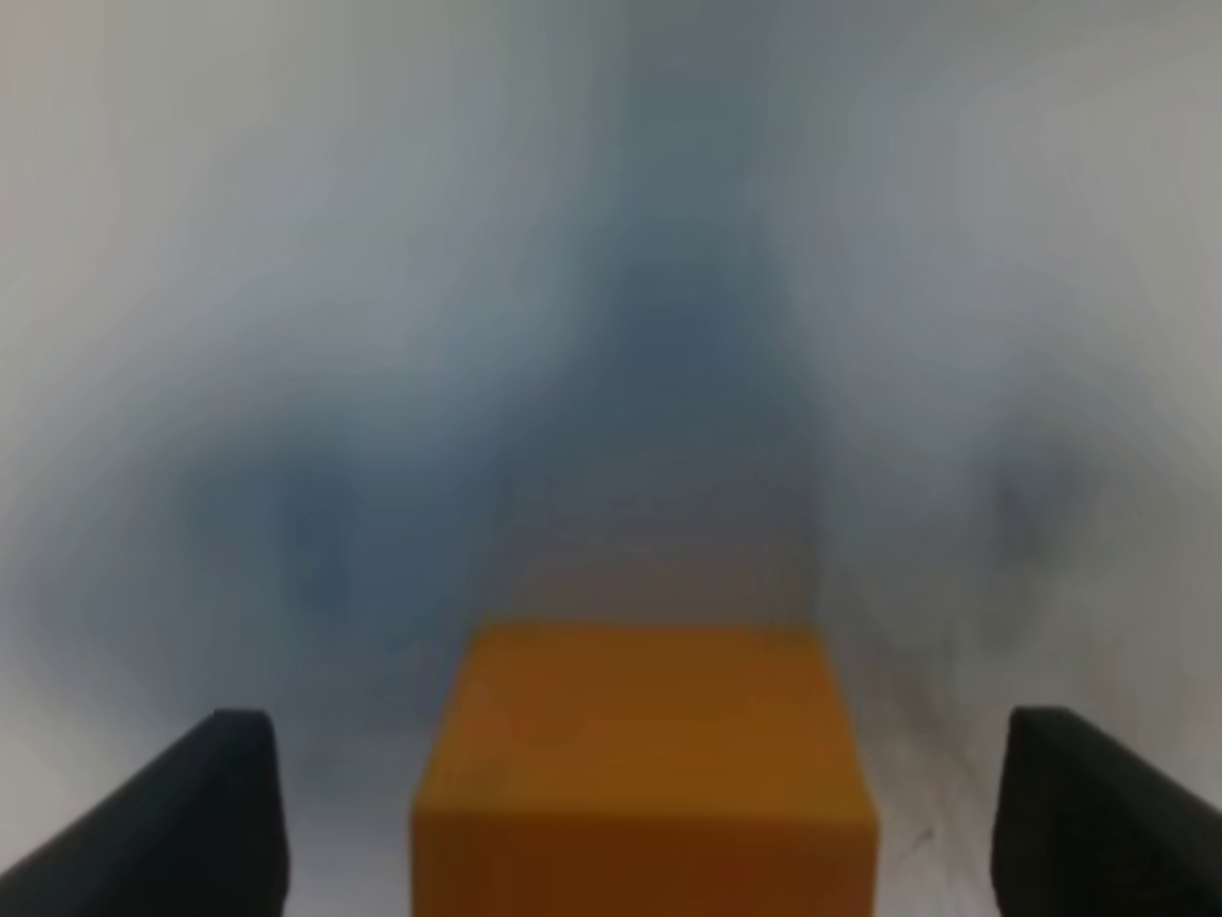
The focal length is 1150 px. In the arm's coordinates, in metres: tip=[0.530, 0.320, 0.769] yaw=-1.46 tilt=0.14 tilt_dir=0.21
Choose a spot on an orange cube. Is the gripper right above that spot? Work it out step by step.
Orange cube: pixel (648, 767)
Spot straight below the gripper: (652, 748)
Offset right in the picture ≈ -0.001 m
Offset up in the picture ≈ 0.006 m
Picture right, in the arm's axes = (cos(yaw), sin(yaw)) = (cos(-1.46), sin(-1.46)) = (0.111, -0.994)
Picture up, in the arm's axes = (-sin(yaw), cos(yaw)) = (0.994, 0.111)
Move = offset right * picture right + offset up * picture up = -0.001 * (0.111, -0.994) + 0.006 * (0.994, 0.111) = (0.006, 0.002) m
Target = tip + move = (0.530, 0.320) + (0.006, 0.002) = (0.536, 0.322) m
Distance to move = sqrt(0.006^2 + 0.002^2) = 0.006 m
Lined up (within 0.02 m)? 0.006 < 0.02, so yes
